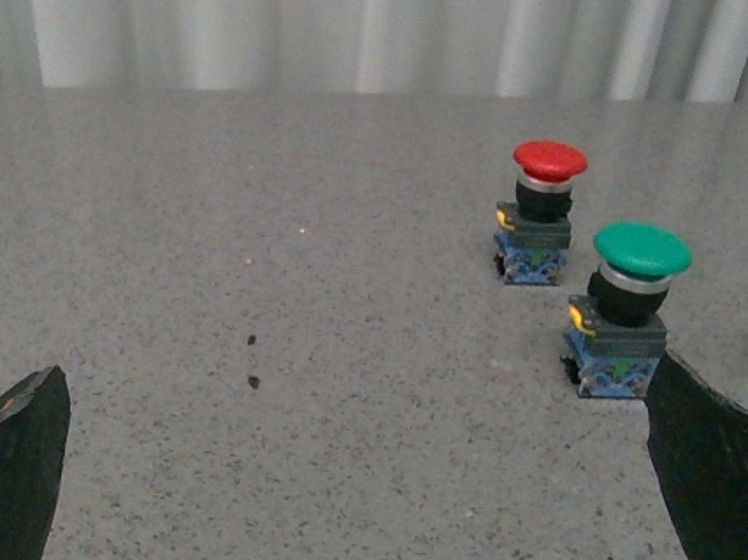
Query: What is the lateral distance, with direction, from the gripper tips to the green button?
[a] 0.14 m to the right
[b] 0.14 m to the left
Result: [a] 0.14 m to the right
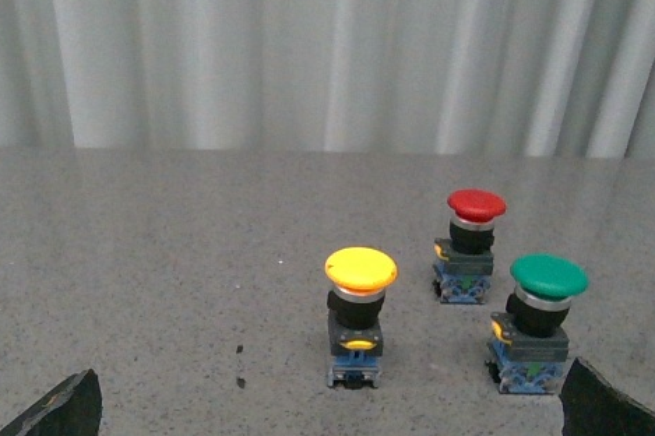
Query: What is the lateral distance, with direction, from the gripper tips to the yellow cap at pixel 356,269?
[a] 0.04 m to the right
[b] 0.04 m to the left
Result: [a] 0.04 m to the right
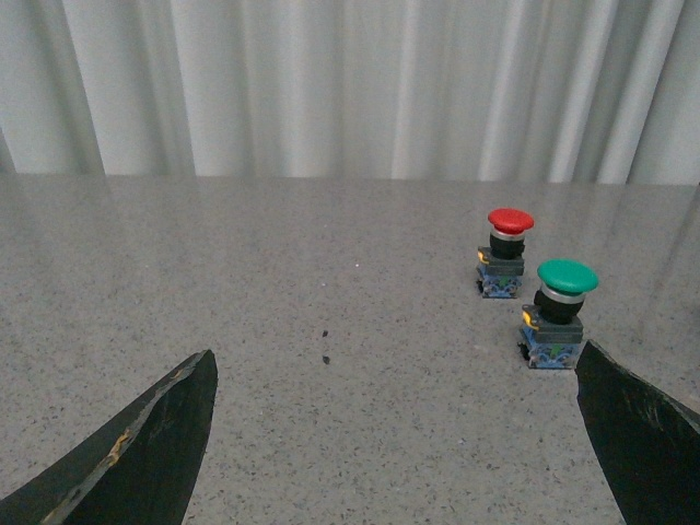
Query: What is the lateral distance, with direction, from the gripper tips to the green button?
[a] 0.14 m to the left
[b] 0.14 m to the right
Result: [b] 0.14 m to the right
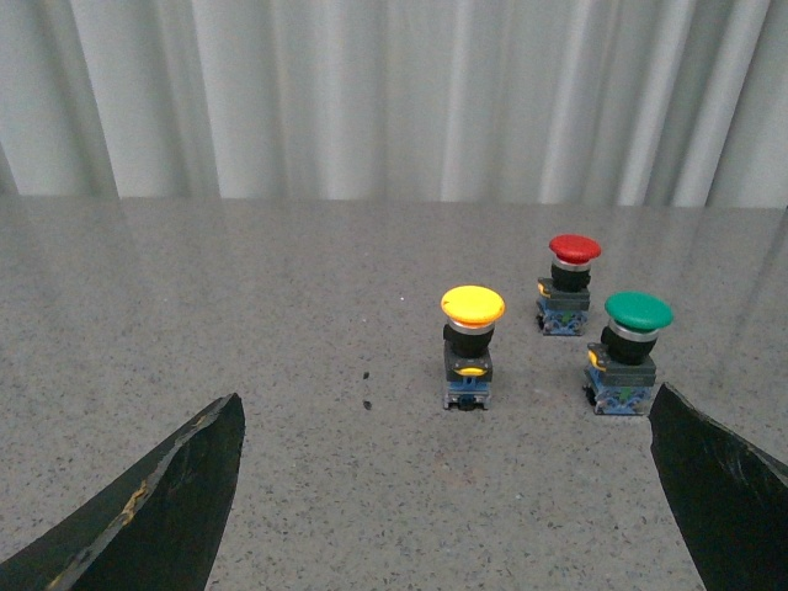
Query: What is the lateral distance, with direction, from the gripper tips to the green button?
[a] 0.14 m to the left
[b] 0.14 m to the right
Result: [b] 0.14 m to the right
